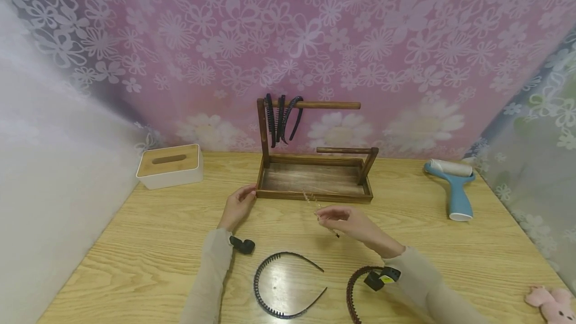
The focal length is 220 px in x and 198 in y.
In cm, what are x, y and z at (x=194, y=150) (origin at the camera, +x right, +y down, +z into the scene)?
(-27.7, -3.9, 63.7)

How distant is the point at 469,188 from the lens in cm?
61.7

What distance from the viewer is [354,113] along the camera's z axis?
0.581 meters

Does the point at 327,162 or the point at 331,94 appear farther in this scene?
the point at 327,162

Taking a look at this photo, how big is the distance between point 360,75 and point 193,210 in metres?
0.543

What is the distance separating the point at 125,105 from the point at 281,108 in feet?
1.309

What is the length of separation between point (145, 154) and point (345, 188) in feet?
1.929

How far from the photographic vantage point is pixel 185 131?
0.665 m

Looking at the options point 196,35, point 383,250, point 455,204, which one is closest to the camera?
point 383,250

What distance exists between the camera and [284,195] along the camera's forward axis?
22.49 inches

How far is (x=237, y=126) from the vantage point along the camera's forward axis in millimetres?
637

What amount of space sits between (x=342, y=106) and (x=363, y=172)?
0.674 feet

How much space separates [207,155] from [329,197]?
424 mm

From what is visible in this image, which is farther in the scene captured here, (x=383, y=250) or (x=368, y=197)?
(x=368, y=197)

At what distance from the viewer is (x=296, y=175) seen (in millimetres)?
642

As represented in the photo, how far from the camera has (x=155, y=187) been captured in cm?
60.7

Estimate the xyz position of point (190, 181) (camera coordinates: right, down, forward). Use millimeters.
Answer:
(-273, 59, 602)

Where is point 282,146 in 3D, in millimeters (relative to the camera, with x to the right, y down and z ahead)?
(-17, -54, 692)

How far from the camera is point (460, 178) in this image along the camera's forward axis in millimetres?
587

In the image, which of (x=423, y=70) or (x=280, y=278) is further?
(x=423, y=70)

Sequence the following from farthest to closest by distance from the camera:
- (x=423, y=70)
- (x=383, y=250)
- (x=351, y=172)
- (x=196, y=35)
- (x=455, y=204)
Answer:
1. (x=351, y=172)
2. (x=455, y=204)
3. (x=423, y=70)
4. (x=196, y=35)
5. (x=383, y=250)

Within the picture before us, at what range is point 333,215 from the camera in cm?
43.1

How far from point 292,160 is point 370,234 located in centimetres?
35.3
